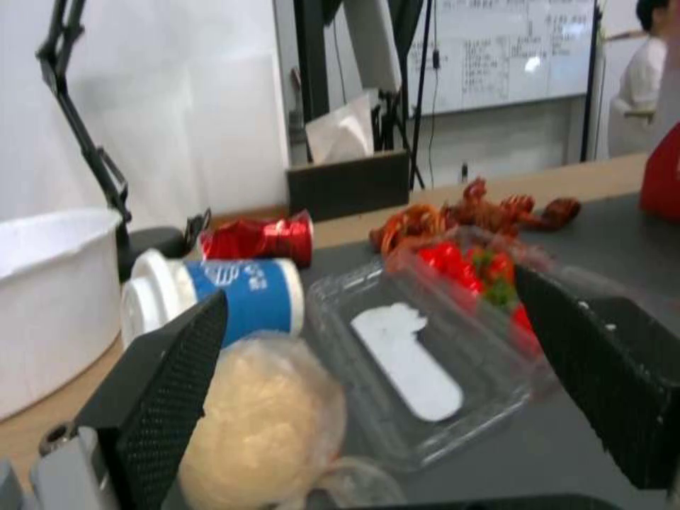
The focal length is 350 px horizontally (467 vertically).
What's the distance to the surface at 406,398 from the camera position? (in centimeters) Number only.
23.4
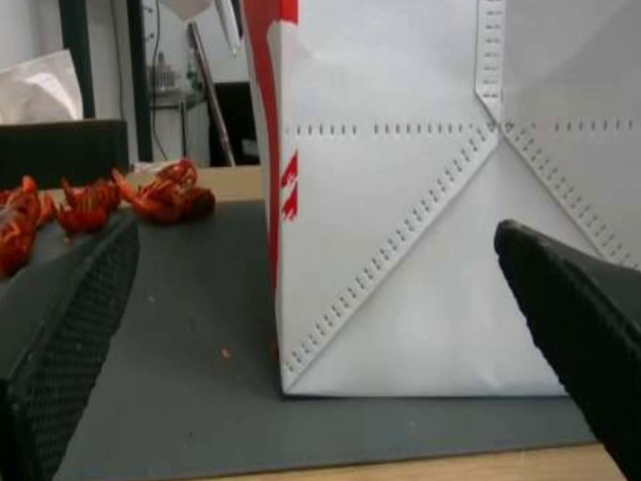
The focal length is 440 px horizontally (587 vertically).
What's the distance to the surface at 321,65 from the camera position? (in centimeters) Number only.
18.6
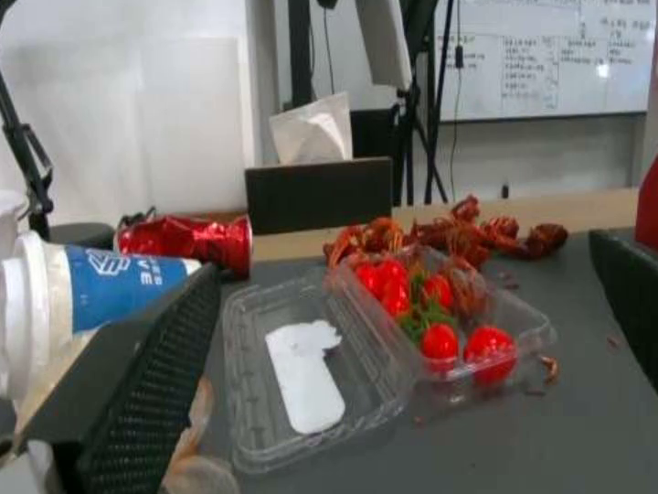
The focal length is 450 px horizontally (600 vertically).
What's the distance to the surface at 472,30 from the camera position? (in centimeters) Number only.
242.3
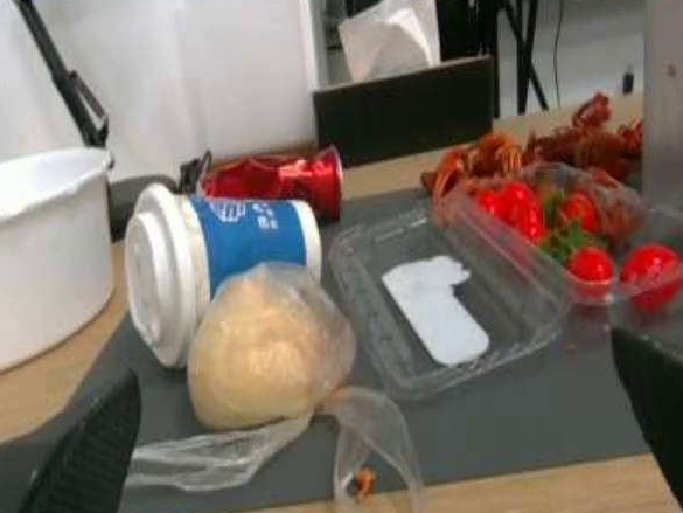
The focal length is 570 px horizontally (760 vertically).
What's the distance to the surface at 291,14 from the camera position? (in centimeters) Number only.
77.0
